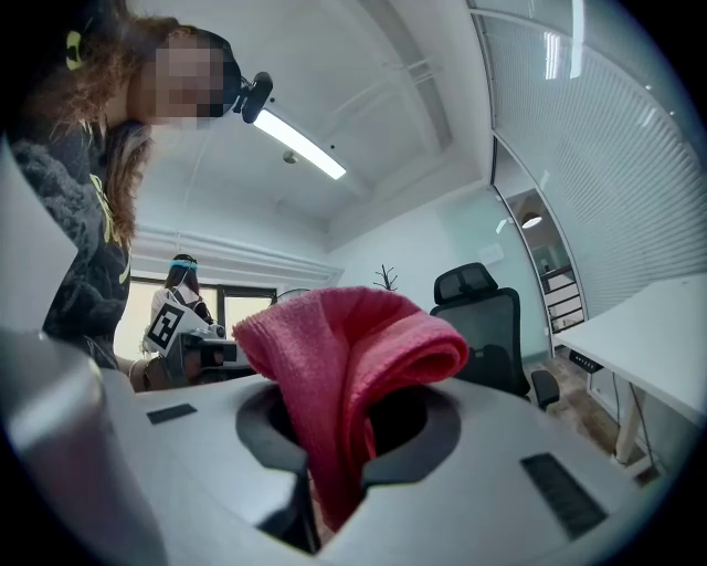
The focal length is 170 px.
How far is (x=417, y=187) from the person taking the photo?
247.6 centimetres

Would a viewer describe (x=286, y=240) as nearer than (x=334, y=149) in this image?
No

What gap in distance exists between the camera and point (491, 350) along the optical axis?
70.2 cm

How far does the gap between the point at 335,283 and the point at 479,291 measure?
2694 millimetres

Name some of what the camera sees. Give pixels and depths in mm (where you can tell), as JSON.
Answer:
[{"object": "cloth", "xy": [348, 365]}, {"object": "chair", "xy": [486, 326], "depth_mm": 762}]

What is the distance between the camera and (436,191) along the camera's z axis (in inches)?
88.84

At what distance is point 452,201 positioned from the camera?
207.4 centimetres

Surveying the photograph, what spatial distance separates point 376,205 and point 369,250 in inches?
34.82

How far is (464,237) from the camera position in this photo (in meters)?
1.950

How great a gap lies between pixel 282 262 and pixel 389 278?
1.639 metres

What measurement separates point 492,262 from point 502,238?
339mm

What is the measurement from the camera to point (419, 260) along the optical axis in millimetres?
2325

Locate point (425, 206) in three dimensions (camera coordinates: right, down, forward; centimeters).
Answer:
(110.0, -111.7, 232.7)

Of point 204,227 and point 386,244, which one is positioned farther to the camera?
point 386,244

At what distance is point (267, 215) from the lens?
8.483 feet

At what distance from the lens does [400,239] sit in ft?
8.324

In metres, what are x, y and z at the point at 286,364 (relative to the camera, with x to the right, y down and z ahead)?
(-0.028, 0.036, 0.063)

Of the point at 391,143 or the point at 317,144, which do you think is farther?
the point at 391,143
